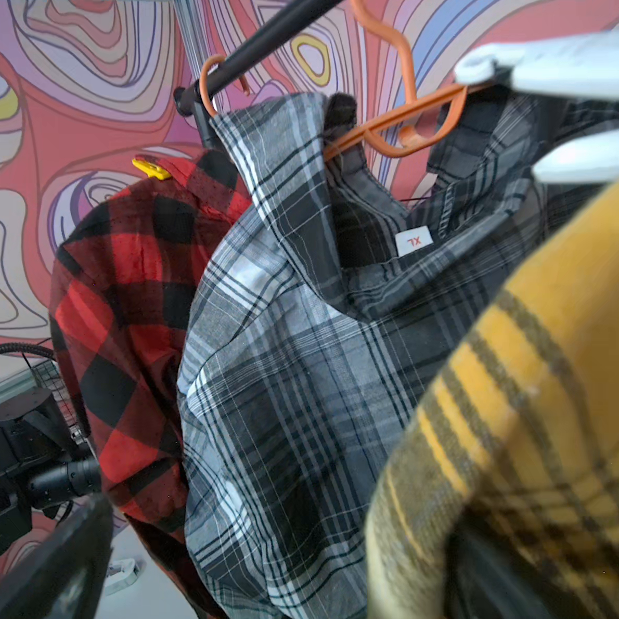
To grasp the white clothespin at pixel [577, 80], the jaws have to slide right.
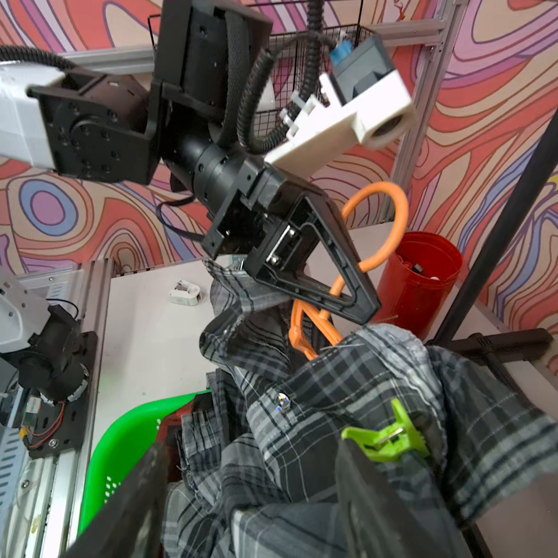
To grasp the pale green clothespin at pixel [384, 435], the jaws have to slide right.
